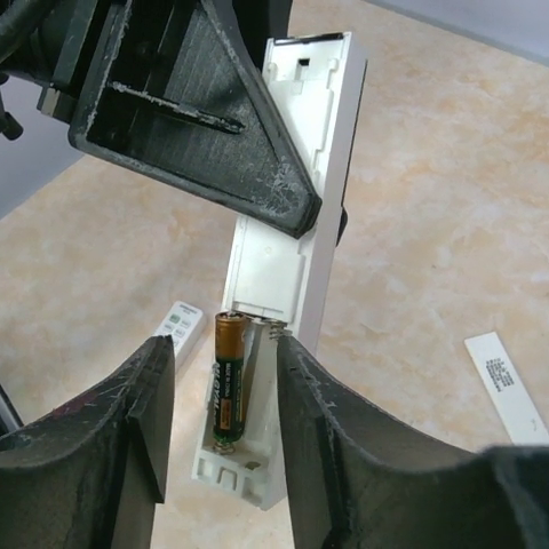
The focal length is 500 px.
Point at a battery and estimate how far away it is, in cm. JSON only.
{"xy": [230, 320], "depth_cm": 15.7}
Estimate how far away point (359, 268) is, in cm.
49.8
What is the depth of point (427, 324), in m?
0.452
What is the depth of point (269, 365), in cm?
15.6
